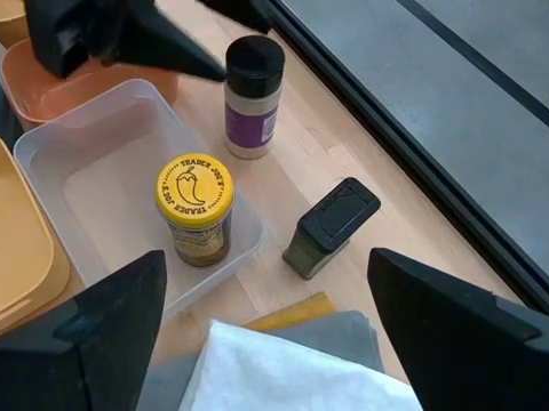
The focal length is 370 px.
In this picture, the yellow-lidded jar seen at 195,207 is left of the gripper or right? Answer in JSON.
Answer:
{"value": "left"}
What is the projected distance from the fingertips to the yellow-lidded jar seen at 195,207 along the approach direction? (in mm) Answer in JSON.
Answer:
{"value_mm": 115}
